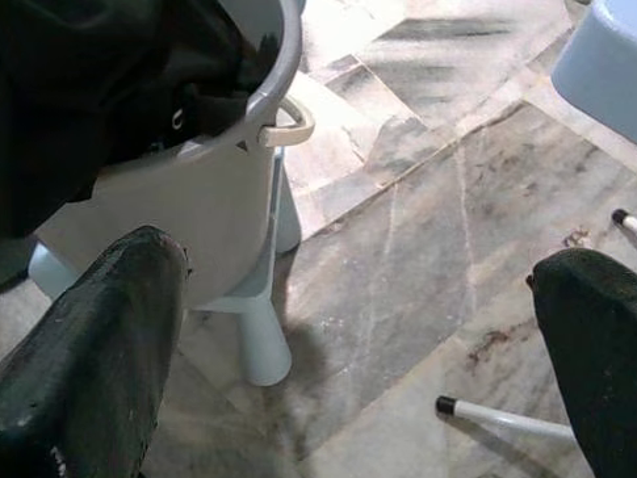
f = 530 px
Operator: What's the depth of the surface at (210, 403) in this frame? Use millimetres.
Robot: 850 millimetres.
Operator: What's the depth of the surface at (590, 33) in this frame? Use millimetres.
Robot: 232 millimetres.
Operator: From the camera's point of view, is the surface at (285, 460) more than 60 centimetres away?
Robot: Yes.
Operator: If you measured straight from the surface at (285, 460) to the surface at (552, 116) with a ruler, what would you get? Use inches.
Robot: 36.8 inches.
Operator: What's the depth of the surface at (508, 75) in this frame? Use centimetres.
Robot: 126.6 centimetres.
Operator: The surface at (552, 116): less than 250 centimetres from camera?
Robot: Yes.
